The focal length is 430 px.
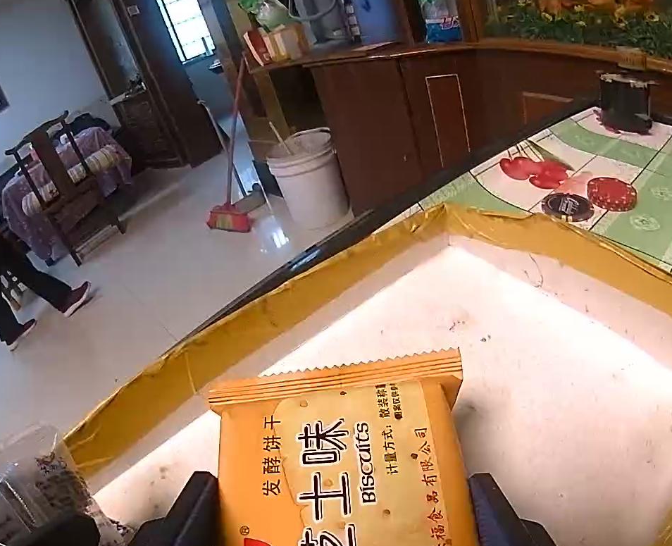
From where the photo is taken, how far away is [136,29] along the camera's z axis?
2841mm

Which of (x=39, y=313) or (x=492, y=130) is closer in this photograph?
(x=492, y=130)

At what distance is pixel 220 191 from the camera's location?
276.7cm

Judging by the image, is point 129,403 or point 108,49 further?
point 108,49

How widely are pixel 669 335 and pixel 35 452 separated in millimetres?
250

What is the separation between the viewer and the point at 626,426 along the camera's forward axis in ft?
0.442

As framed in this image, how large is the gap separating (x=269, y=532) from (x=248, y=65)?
6.731ft

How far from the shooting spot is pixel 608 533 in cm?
10.5

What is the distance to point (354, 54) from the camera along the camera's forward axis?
1321mm

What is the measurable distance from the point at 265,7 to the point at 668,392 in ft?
6.271

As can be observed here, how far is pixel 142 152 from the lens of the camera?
3874 millimetres

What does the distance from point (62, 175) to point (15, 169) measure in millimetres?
1883

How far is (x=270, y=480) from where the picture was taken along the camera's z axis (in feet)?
0.336

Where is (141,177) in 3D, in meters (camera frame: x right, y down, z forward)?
(-1.893, -1.015, 3.938)

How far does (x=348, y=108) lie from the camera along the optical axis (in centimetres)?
149.4

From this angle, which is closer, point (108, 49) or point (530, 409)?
point (530, 409)

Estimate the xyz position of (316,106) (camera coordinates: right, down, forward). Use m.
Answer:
(-0.090, -0.800, 1.958)

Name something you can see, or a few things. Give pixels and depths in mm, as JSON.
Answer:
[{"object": "orange biscuit packet", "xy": [350, 515], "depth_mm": 93}]
